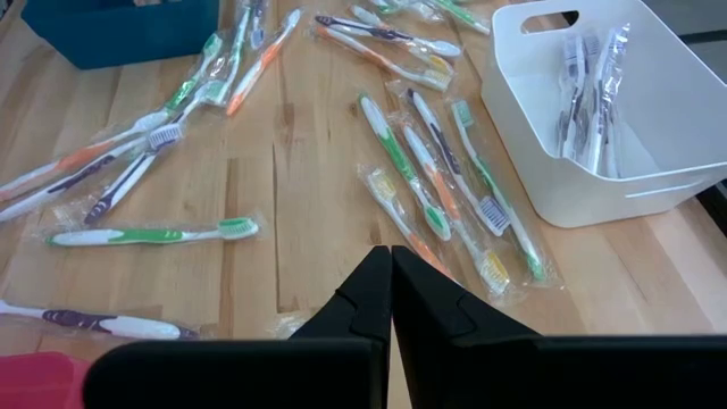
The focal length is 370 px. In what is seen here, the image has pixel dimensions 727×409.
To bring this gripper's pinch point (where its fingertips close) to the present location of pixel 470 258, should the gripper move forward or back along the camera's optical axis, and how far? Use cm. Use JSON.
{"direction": "forward", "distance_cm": 17.7}

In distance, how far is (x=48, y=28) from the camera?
0.380m

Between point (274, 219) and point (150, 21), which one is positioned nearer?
point (274, 219)

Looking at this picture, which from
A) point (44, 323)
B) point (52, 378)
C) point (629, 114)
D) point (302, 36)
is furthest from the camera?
point (302, 36)

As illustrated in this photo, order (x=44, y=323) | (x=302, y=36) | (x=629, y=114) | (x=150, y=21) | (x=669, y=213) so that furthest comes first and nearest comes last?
(x=302, y=36) → (x=150, y=21) → (x=629, y=114) → (x=669, y=213) → (x=44, y=323)

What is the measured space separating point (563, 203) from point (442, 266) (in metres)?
0.102

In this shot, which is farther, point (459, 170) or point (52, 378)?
point (459, 170)

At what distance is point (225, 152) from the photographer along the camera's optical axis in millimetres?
356

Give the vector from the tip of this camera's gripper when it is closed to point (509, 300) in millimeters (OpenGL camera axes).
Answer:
(97, -54, -158)

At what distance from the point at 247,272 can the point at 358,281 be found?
23.2cm

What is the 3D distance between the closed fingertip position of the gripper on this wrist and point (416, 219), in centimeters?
20.2

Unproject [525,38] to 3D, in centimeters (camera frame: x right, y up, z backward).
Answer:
(15.9, 15.7, -35.5)

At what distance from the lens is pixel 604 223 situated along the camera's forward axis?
301 mm

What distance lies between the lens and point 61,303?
0.283m

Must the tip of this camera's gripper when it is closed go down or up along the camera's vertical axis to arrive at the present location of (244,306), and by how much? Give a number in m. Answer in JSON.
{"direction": "down", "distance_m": 0.061}

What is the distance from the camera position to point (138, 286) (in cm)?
28.9

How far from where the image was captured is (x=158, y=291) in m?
0.286

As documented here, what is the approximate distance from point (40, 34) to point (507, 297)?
0.519 meters

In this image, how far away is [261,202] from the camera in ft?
1.067

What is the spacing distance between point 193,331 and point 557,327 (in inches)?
10.29

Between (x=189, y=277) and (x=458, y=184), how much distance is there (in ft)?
0.768

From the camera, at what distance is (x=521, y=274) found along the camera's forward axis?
277 millimetres

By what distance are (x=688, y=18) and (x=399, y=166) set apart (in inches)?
88.70

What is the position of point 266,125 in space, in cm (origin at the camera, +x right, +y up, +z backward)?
(-9.6, 7.6, -37.3)

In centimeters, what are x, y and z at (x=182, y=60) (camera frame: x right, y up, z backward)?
(-21.0, 16.5, -43.2)

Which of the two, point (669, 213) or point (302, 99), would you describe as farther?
point (302, 99)

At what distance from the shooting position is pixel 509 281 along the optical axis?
27.3 centimetres
